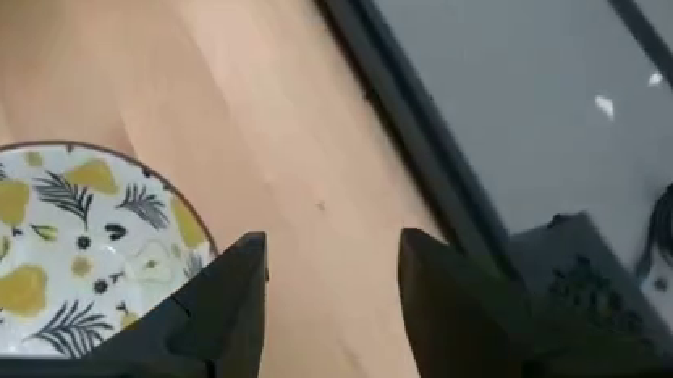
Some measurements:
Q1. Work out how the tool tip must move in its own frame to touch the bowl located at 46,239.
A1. left: 9.4 cm / down: 3.7 cm / forward: 6.9 cm

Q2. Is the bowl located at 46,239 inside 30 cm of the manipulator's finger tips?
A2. yes

